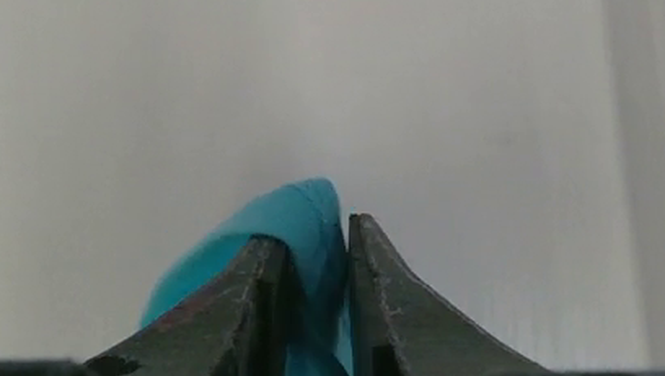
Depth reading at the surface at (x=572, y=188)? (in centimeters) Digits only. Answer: 24.8
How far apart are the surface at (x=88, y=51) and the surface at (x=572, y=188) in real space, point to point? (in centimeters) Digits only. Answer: 18.2
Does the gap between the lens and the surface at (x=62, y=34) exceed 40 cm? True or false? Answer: false
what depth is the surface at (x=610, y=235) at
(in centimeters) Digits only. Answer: 24.5
